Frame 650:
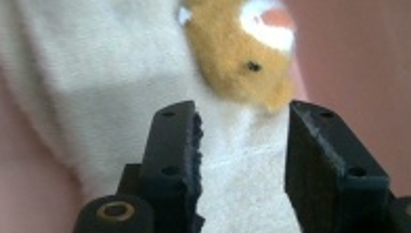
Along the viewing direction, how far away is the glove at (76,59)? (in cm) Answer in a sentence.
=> Seen from the camera, the glove at (76,59) lies at a depth of 12.4 cm.
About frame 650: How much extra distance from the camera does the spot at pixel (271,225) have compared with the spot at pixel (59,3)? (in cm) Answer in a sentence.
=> Along the optical axis, the spot at pixel (271,225) is offset behind the spot at pixel (59,3) by 2.8 cm.
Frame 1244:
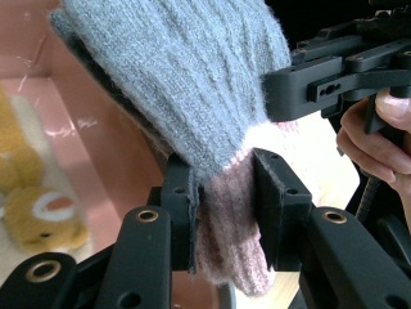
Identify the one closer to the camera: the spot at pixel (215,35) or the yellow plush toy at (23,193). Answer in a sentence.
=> In this photo, of the spot at pixel (215,35) and the yellow plush toy at (23,193), the one closer to the camera is the spot at pixel (215,35).
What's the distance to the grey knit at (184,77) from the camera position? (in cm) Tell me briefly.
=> The grey knit at (184,77) sits 9.0 cm from the camera.
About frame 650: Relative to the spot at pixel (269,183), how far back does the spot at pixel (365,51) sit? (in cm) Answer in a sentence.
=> The range offset of the spot at pixel (365,51) beyond the spot at pixel (269,183) is 3.1 cm.
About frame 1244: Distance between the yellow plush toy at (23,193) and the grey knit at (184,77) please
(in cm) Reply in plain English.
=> Straight-line distance, the yellow plush toy at (23,193) to the grey knit at (184,77): 12.6 cm.
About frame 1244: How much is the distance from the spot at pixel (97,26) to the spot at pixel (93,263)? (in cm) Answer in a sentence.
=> From the spot at pixel (97,26) to the spot at pixel (93,263) it is 6.3 cm.
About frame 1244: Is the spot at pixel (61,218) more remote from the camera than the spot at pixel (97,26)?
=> Yes
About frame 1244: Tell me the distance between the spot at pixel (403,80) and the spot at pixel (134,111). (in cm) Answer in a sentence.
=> The distance of the spot at pixel (403,80) from the spot at pixel (134,111) is about 12.6 cm.
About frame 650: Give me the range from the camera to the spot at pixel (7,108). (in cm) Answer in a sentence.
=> The distance between the lens and the spot at pixel (7,108) is 16.1 cm.
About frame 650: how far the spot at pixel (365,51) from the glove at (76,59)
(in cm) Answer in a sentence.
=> The Euclidean distance from the spot at pixel (365,51) to the glove at (76,59) measures 12.1 cm.
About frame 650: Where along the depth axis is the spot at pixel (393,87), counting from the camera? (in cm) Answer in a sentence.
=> Relative to the camera, the spot at pixel (393,87) sits at a depth of 18.1 cm.
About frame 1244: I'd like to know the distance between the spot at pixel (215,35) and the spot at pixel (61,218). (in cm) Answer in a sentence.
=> The real-world distance between the spot at pixel (215,35) and the spot at pixel (61,218) is approximately 13.0 cm.
